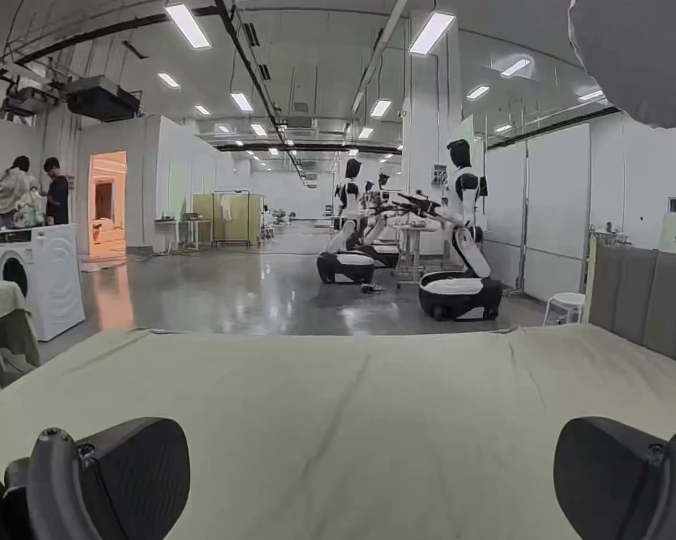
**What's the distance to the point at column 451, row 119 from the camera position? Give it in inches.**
219.2 in

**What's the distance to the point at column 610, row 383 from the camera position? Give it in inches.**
24.9 in

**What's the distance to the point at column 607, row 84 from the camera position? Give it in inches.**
37.3 in

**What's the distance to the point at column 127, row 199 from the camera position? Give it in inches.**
239.5 in

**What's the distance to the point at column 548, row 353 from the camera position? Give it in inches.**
34.7 in

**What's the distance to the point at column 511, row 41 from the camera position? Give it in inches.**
206.9 in

